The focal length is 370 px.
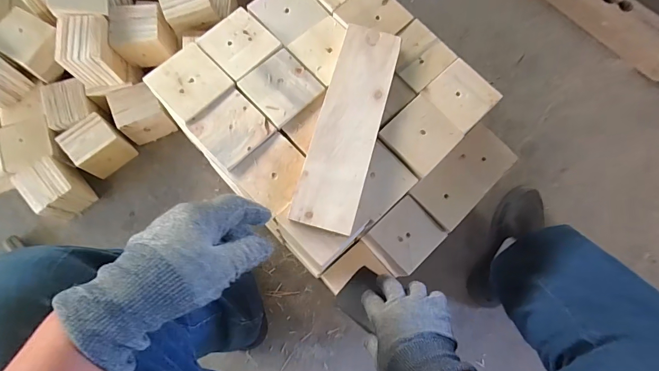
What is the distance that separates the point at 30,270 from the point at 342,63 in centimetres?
42.4

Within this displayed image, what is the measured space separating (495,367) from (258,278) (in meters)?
0.51

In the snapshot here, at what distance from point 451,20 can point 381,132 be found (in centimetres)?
61.0

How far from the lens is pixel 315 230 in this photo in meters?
0.48

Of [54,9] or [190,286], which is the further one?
[54,9]

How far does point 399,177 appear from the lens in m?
0.52

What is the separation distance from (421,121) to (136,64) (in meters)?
0.60

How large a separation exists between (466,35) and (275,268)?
2.425ft

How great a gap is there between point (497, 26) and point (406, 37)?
0.53 meters

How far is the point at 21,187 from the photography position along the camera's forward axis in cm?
69.3

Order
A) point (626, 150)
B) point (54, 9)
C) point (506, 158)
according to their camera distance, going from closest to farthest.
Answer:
1. point (506, 158)
2. point (54, 9)
3. point (626, 150)

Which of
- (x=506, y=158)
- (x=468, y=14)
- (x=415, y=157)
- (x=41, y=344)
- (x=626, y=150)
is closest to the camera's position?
(x=41, y=344)

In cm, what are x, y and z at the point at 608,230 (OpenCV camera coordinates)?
(60.4, 9.8, 78.2)

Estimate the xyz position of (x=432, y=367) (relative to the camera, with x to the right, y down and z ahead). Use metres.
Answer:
(0.109, 0.192, 0.382)

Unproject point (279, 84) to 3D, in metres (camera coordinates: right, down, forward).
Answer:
(-0.071, -0.145, 0.545)

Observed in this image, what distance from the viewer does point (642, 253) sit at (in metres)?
0.77

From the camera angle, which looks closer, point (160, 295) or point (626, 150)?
point (160, 295)

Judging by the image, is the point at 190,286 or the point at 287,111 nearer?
the point at 190,286

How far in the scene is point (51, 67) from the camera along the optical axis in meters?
0.77

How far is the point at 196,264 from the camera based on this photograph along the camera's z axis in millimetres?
273

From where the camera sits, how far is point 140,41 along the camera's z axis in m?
0.73

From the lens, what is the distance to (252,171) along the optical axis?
514 millimetres

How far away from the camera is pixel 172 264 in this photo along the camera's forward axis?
0.878ft
